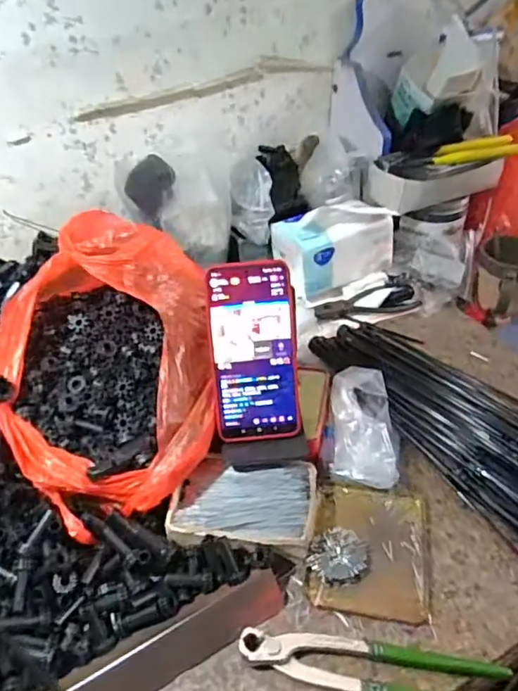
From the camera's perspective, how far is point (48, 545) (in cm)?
44.4

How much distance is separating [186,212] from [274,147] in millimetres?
227

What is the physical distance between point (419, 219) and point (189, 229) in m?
0.356

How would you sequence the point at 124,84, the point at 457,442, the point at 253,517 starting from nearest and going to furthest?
the point at 253,517, the point at 457,442, the point at 124,84

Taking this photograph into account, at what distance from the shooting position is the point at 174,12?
0.642 metres

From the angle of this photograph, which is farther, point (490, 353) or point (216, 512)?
point (490, 353)

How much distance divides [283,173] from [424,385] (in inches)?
15.50

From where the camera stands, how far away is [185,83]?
694 millimetres

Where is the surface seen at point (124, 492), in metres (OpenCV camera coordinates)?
(-0.116, 0.128, 0.460)

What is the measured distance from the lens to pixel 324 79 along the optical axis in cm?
80.7

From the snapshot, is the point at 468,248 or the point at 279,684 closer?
the point at 279,684

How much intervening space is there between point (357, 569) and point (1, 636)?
0.289 meters

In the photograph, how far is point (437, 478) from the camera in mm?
530

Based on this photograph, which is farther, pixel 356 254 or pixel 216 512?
pixel 356 254

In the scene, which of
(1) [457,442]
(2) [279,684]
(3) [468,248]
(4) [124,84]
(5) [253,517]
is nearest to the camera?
(2) [279,684]

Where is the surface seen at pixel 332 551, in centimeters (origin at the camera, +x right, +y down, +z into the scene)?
(6.5, 18.1, 46.7)

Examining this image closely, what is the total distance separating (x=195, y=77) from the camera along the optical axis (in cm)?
69.7

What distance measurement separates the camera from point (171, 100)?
0.703 meters

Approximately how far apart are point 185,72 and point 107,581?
601 mm

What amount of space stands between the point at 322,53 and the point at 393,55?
12.6 centimetres

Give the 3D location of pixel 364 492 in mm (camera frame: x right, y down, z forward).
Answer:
(104, 145, 523)

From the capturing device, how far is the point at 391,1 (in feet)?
2.618

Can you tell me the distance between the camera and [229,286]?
18.66 inches
